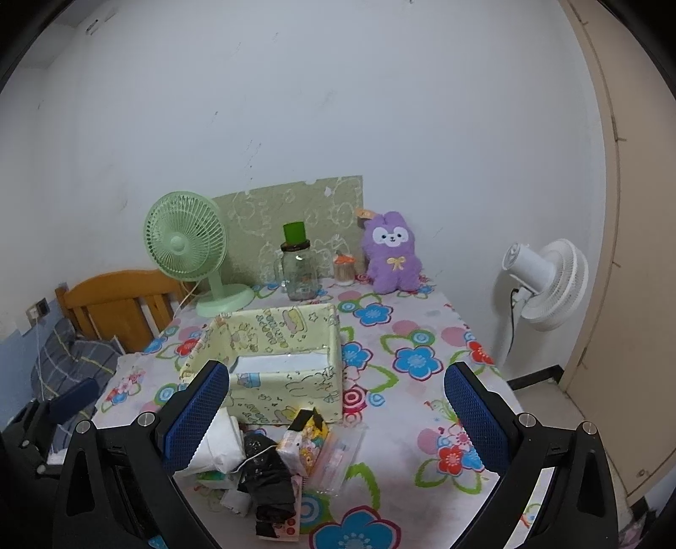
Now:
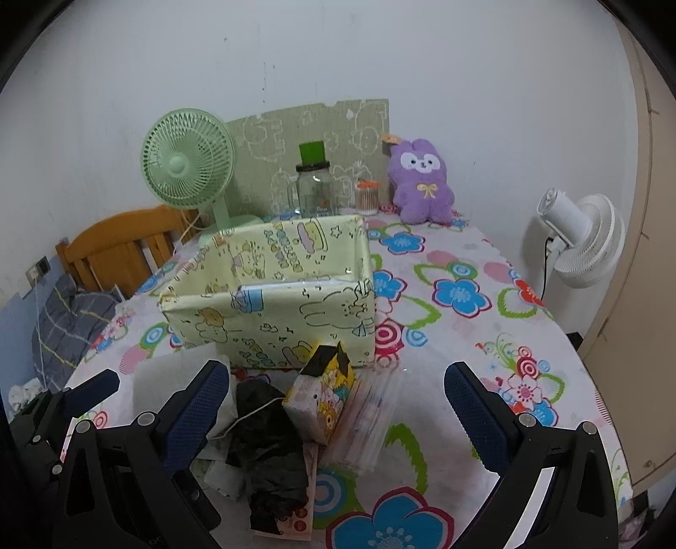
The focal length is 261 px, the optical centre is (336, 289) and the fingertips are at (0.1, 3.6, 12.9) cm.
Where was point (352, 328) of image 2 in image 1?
[324, 398]
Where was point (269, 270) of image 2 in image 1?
[261, 345]
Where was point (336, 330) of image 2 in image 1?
[312, 399]
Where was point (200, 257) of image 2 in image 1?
[206, 338]
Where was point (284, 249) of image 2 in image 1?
[273, 330]
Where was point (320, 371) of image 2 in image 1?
[301, 427]
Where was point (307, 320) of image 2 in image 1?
[291, 392]
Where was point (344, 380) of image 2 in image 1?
[319, 433]
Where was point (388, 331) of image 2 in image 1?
[355, 395]
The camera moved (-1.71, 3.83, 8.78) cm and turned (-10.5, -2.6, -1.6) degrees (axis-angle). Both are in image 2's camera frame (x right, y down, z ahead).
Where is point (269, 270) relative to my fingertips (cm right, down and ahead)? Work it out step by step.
Same point in image 1: (261, 345)
Lens distortion: too large to triangulate
Depth ~ 34.3 cm
Right of the camera ~ -9.0 cm
Down from the camera ~ -2.6 cm
From the fingertips = (right, down, depth) - fingertips = (-9.0, -2.6, 34.3) - (0.1, 3.6, 12.9) = (-9.1, -6.2, 21.4) cm
Between the fingers? no
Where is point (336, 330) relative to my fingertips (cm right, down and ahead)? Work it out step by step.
Same point in image 1: (312, 399)
Lens distortion: too large to triangulate
Depth ~ 20.9 cm
Right of the camera = (x - centre x) * depth / focal length = (336 - 336) * 20.9 / 261 = 0.0 cm
Down from the camera = (y - centre y) * depth / focal length = (330 - 289) * 20.9 / 261 = 3.3 cm
From the fingertips = (right, down, depth) - fingertips = (0.0, 3.3, 20.9) - (0.1, 3.6, 12.9) = (-0.1, -0.3, 8.0) cm
Between the fingers? no
